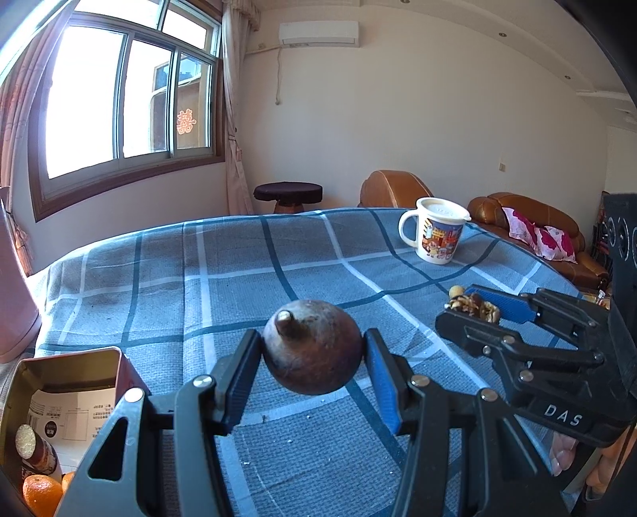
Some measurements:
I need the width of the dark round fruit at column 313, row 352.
46 mm
